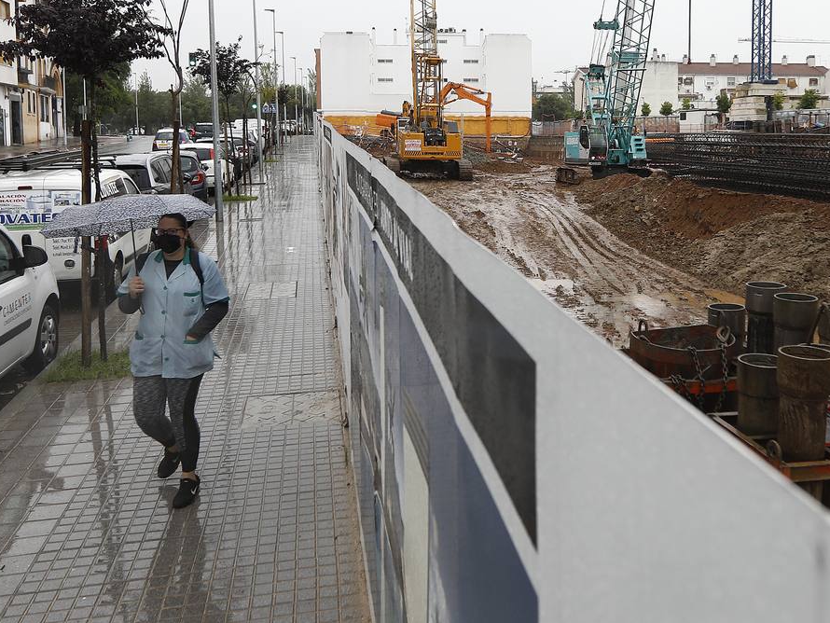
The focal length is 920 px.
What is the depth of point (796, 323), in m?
3.814
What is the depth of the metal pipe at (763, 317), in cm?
418.8
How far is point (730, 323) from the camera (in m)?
4.156
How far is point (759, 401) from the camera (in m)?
3.223
